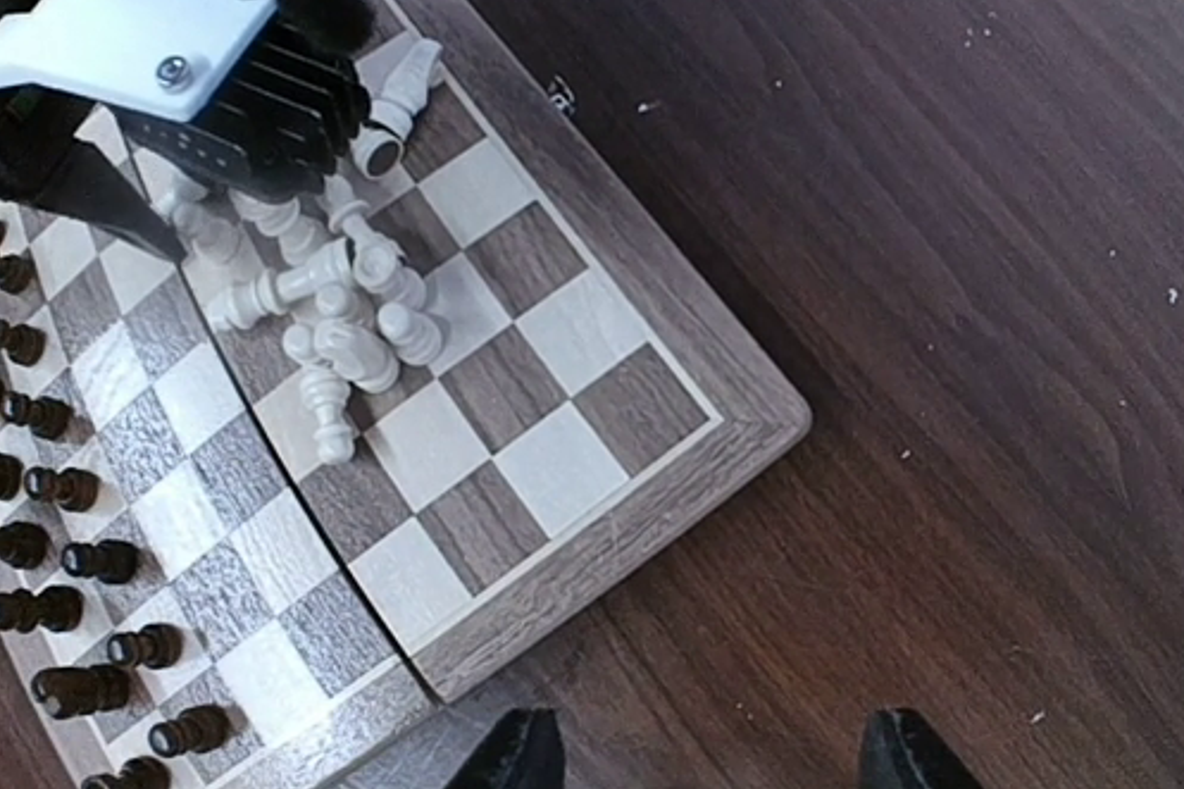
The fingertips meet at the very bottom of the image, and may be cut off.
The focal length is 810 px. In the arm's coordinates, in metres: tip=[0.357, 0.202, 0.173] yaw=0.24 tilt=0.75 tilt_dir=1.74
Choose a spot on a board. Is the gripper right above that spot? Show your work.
Board: pixel (594, 408)
Spot straight below the gripper: (677, 657)
Offset right in the image ≈ -0.026 m
Offset up in the image ≈ 0.076 m
Image right, in the arm's axes = (cos(yaw), sin(yaw)) = (cos(0.24), sin(0.24)) = (0.971, 0.238)
Image up, in the arm's axes = (-sin(yaw), cos(yaw)) = (-0.238, 0.971)
Move = offset right * image right + offset up * image up = -0.026 * (0.971, 0.238) + 0.076 * (-0.238, 0.971) = (-0.043, 0.068) m
Goal = tip + move = (0.357, 0.202) + (-0.043, 0.068) = (0.314, 0.270) m
Length of the move = sqrt((-0.043)^2 + 0.068^2) = 0.080 m
Lined up (within 0.02 m)? 0.080 >= 0.02, so no
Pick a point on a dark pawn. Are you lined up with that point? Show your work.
Dark pawn: pixel (144, 780)
Spot straight below the gripper: (677, 657)
Offset right in the image ≈ -0.173 m
Offset up in the image ≈ -0.054 m
Image right, in the arm's axes = (cos(yaw), sin(yaw)) = (cos(0.24), sin(0.24)) = (0.971, 0.238)
Image up, in the arm's axes = (-sin(yaw), cos(yaw)) = (-0.238, 0.971)
Move = offset right * image right + offset up * image up = -0.173 * (0.971, 0.238) + (-0.054) * (-0.238, 0.971) = (-0.155, -0.094) m
Goal = tip + move = (0.357, 0.202) + (-0.155, -0.094) = (0.202, 0.108) m
Length of the move = sqrt((-0.155)^2 + (-0.094)^2) = 0.181 m
Lined up (within 0.02 m)? 0.181 >= 0.02, so no
